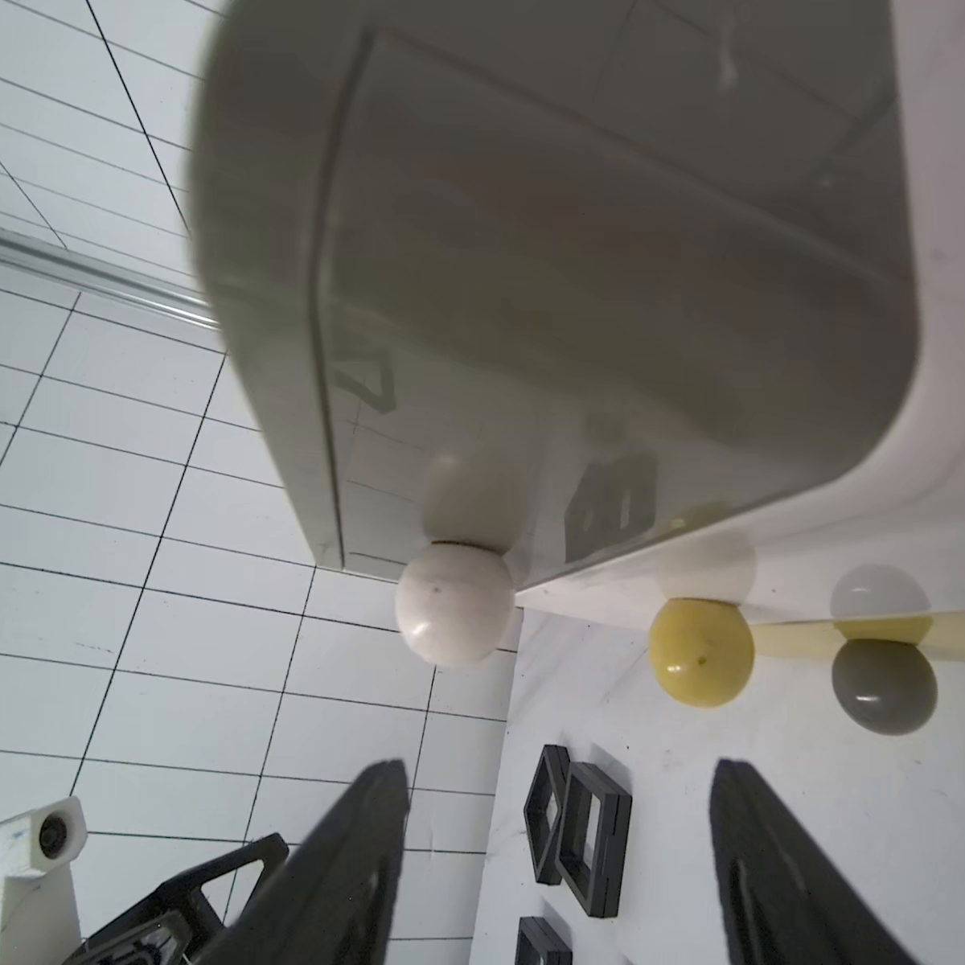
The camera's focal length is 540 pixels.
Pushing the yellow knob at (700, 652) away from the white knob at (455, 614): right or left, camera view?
right
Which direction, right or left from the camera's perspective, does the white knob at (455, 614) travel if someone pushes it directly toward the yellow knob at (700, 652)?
right
